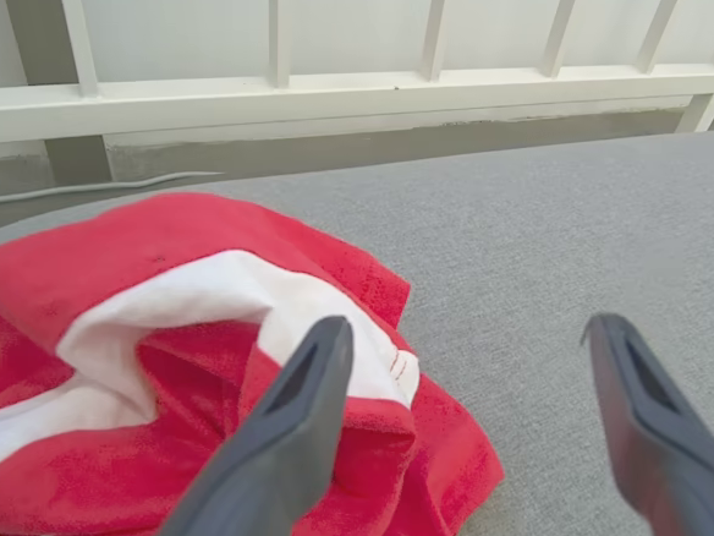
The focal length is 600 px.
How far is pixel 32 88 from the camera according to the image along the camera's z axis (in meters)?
0.650

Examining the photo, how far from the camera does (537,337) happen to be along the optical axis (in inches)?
11.57

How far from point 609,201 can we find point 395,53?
19.85 inches

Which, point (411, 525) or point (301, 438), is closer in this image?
point (301, 438)

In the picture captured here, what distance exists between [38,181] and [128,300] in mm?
687

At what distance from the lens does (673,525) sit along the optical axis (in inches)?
2.62

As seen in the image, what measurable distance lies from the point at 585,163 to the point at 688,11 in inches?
26.95

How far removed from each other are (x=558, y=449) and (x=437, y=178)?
18.7 centimetres

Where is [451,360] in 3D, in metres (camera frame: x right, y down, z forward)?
(0.045, 0.044, 0.277)

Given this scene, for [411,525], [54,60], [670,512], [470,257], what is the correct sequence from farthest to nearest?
1. [54,60]
2. [470,257]
3. [411,525]
4. [670,512]

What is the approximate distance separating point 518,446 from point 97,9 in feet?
2.095

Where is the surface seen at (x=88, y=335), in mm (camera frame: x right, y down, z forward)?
(-65, 17, 156)

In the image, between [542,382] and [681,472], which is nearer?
[681,472]

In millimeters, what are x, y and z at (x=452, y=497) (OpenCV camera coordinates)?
(36, 87, 221)

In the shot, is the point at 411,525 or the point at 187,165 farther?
the point at 187,165

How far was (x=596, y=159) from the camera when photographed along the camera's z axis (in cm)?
41.2

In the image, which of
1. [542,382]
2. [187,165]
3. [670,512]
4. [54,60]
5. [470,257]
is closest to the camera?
[670,512]

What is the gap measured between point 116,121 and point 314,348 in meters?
0.651

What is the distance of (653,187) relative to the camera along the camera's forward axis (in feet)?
1.328

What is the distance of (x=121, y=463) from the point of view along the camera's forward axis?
160mm

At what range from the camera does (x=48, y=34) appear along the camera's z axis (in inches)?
24.46

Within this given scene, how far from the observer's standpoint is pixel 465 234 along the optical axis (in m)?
0.337

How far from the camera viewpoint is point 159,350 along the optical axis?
0.527ft
